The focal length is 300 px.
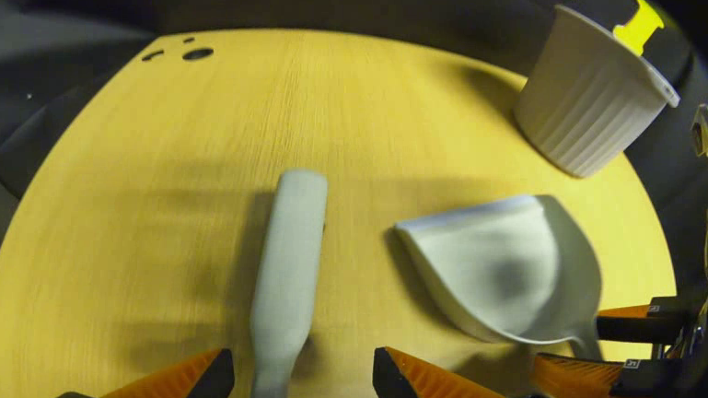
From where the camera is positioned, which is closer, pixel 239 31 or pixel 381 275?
pixel 381 275

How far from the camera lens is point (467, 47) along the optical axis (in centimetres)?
48.0

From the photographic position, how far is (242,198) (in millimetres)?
219

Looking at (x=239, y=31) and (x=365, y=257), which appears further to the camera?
(x=239, y=31)

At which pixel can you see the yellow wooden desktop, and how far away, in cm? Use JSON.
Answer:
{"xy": [152, 200], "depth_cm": 19.9}

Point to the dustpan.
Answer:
[507, 270]

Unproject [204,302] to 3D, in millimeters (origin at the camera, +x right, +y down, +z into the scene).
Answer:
(-97, 78, 165)

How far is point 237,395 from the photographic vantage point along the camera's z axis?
5.25 inches

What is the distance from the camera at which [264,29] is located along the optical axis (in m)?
0.432

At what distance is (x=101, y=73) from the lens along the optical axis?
382 mm

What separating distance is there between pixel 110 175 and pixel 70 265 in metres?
0.104

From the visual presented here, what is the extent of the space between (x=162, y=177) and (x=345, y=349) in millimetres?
215

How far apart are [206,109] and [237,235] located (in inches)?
6.91

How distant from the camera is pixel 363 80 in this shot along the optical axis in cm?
35.3

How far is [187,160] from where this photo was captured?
9.04 inches

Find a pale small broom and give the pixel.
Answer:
(283, 293)

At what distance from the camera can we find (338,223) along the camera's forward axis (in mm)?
222

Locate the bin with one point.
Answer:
[589, 103]

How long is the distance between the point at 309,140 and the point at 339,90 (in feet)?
0.349

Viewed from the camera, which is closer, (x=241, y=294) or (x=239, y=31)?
(x=241, y=294)

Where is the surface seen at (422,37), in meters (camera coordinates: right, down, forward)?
(0.143, -0.344, 0.470)
